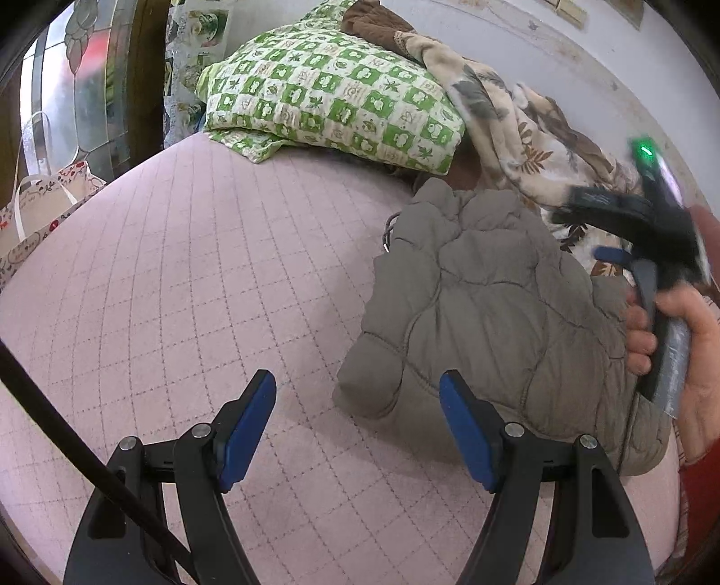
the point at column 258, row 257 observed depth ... 294 millimeters
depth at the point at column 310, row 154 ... 475 millimeters
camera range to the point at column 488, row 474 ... 61 millimeters
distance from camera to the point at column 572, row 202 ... 412 millimeters
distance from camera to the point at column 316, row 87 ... 344 millimeters
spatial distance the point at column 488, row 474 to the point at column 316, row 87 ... 495 millimeters
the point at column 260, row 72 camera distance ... 349 millimeters
